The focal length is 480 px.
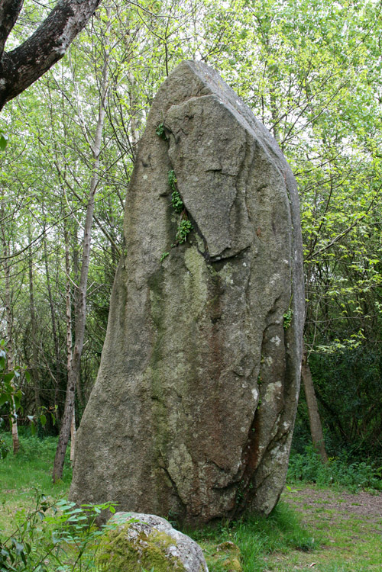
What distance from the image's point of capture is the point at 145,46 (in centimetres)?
1074

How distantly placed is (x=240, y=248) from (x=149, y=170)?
5.62ft

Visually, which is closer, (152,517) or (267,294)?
(152,517)

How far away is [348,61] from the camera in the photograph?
12.8m

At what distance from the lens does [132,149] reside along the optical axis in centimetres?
1052

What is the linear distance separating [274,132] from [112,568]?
1063 centimetres

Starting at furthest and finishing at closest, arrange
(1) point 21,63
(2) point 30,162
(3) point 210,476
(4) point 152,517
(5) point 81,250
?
(5) point 81,250 → (2) point 30,162 → (3) point 210,476 → (4) point 152,517 → (1) point 21,63

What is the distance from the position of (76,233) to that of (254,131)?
9141 mm

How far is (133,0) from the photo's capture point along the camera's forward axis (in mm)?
9672

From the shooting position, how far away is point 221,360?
17.6ft

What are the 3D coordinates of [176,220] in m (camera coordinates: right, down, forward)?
(-0.18, -0.81, 5.96)

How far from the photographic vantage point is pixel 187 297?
5672 mm

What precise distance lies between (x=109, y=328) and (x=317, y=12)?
12.2 metres

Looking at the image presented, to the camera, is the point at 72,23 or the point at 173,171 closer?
the point at 72,23

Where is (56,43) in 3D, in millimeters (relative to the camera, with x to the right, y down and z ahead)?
(-937, -1700, 3350)

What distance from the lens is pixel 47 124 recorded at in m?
11.8

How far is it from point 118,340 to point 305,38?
35.9 ft

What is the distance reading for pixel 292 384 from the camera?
5.57m

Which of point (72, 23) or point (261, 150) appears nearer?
point (72, 23)

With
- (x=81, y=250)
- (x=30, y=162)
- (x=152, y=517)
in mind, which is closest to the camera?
(x=152, y=517)

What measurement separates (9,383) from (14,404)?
0.40 metres

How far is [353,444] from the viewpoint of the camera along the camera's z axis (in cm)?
1329

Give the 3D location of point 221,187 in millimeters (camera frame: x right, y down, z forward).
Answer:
(361, -1176, 5742)
